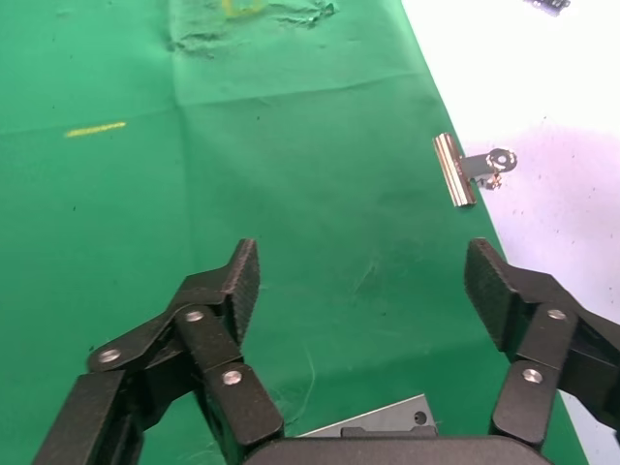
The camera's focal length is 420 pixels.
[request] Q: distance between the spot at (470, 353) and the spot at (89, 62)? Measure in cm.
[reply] 43.3
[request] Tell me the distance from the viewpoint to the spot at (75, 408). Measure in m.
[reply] 0.084
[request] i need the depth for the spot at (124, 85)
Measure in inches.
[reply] 16.2
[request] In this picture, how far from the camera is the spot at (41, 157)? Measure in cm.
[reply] 37.1
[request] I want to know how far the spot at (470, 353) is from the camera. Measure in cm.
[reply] 28.5
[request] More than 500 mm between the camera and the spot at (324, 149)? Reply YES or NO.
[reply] NO
